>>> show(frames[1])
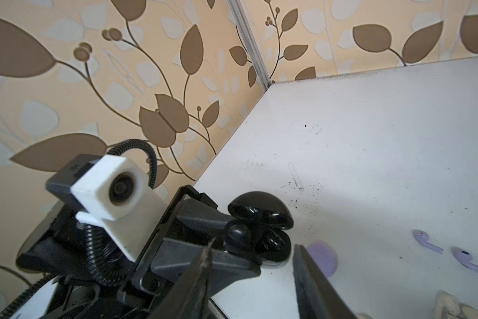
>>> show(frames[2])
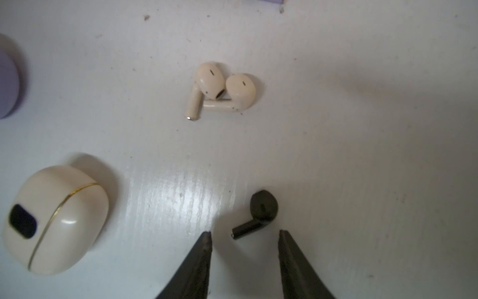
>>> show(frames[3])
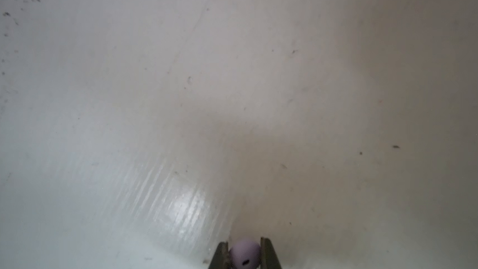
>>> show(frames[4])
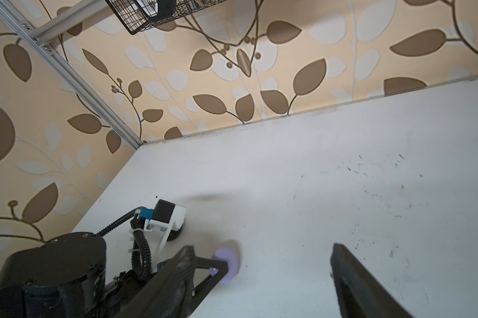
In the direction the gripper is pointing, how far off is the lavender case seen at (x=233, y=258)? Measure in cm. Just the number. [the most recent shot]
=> 15.6
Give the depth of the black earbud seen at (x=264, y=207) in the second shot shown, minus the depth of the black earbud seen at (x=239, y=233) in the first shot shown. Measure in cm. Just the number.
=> -3.4
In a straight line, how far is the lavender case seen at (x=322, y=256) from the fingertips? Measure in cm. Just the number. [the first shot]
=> 24.8
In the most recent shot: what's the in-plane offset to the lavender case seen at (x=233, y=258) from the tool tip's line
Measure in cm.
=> 5.0 to the left, 22.7 down
